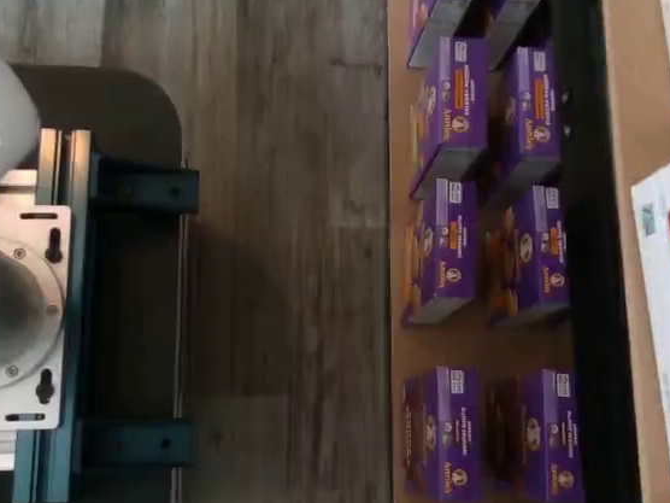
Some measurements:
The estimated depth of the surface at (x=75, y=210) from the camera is 65.4 cm.
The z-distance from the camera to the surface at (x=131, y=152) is 74.7 cm.
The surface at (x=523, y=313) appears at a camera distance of 86.8 cm.
